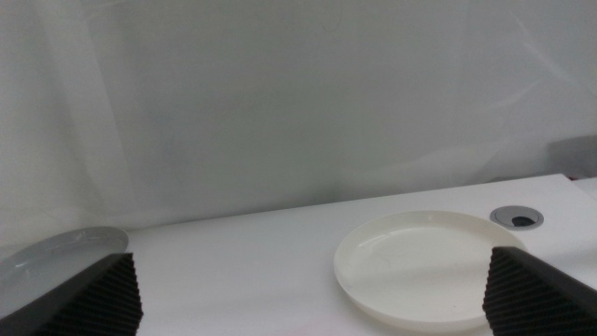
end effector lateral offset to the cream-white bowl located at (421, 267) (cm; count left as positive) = -11.7
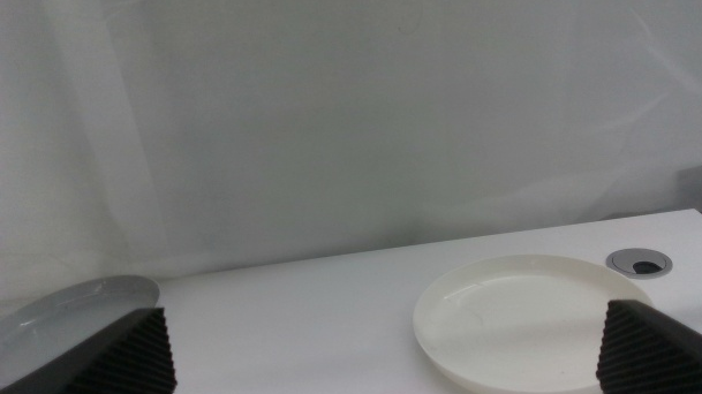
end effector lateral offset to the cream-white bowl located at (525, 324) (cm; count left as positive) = -12.0
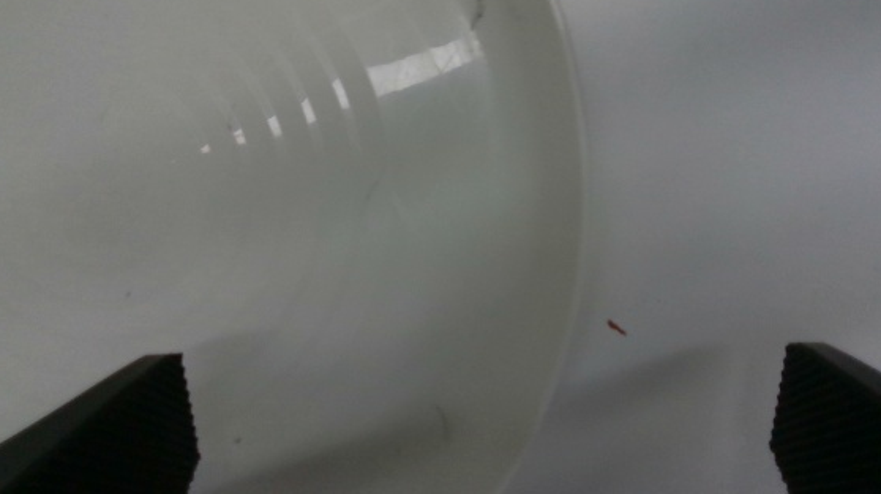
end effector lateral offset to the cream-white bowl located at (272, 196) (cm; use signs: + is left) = +4.4
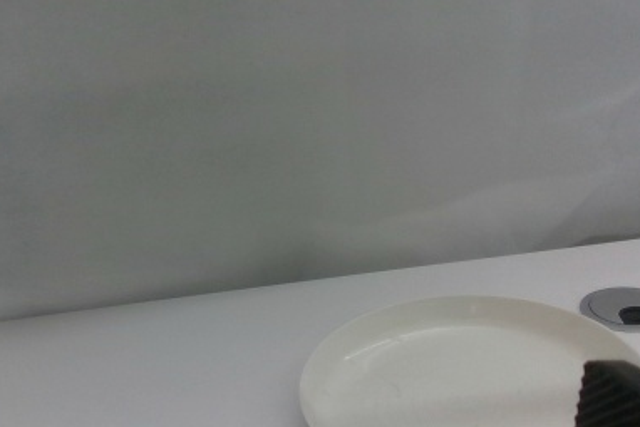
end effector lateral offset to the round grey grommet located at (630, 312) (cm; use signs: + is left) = -24.6
